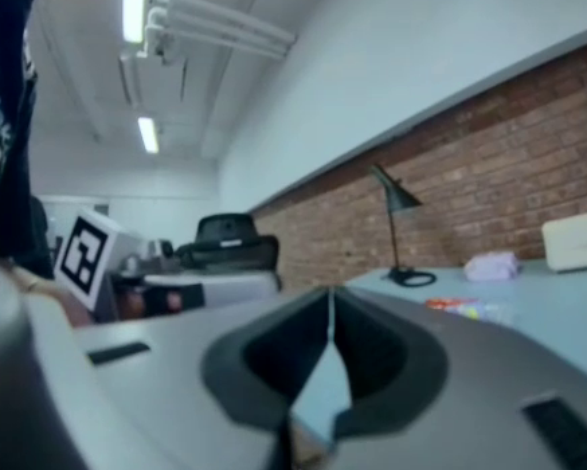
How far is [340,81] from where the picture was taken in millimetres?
925

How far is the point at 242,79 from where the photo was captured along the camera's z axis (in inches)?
84.06

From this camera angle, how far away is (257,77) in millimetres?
2103

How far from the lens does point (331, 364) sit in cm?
35.3

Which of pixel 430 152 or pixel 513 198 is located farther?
pixel 430 152

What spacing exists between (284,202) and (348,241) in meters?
0.935

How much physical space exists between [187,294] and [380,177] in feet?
2.633

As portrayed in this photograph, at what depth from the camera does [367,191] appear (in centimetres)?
105.5

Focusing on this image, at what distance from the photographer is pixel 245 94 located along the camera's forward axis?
2.439 m

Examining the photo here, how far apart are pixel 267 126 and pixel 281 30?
0.941m

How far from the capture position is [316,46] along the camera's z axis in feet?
3.487

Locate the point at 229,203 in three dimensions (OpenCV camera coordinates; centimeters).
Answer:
(-117.1, -53.8, 361.8)

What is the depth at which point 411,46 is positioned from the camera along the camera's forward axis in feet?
1.698

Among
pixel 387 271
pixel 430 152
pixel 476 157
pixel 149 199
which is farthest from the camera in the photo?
pixel 149 199

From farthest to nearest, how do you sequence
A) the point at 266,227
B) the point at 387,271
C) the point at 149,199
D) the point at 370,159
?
the point at 149,199 > the point at 266,227 > the point at 370,159 > the point at 387,271

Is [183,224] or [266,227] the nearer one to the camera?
[266,227]

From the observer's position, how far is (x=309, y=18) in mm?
1089

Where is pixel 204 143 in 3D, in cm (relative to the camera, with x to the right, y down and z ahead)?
(-189.7, -180.0, 380.6)

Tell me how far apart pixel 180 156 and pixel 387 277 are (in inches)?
196.79

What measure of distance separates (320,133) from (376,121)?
1.486ft

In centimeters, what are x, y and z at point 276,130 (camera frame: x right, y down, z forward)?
(-18.8, -94.6, 170.6)

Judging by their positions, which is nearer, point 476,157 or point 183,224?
point 476,157

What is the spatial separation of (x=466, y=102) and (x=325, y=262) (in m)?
1.291
